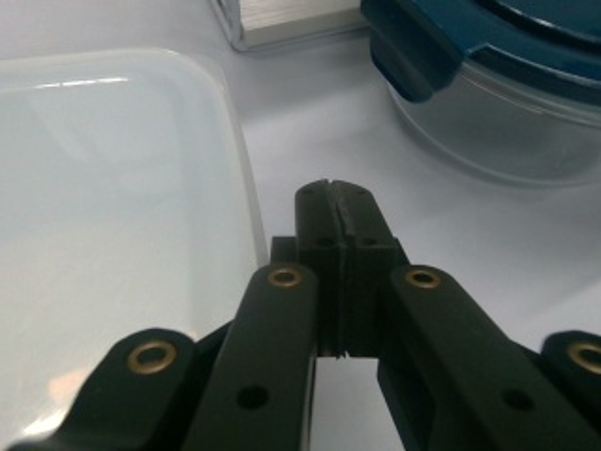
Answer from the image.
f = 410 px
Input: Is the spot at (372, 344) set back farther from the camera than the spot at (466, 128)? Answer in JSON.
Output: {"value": false}
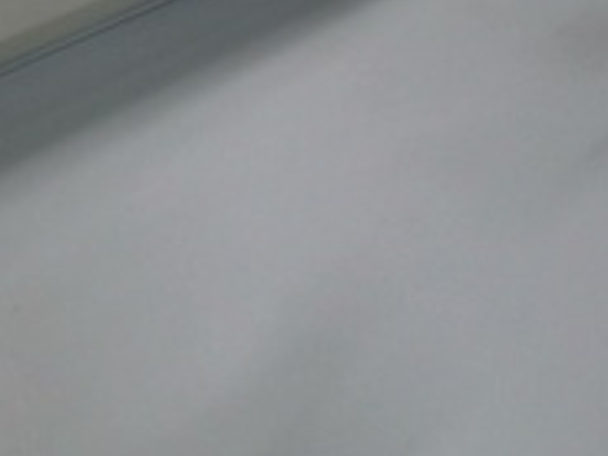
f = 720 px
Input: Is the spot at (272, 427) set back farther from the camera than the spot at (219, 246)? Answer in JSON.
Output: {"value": false}
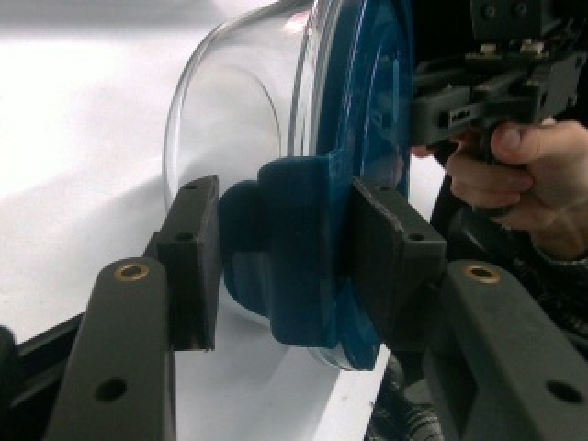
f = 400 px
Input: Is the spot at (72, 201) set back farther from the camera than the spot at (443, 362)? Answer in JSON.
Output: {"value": true}
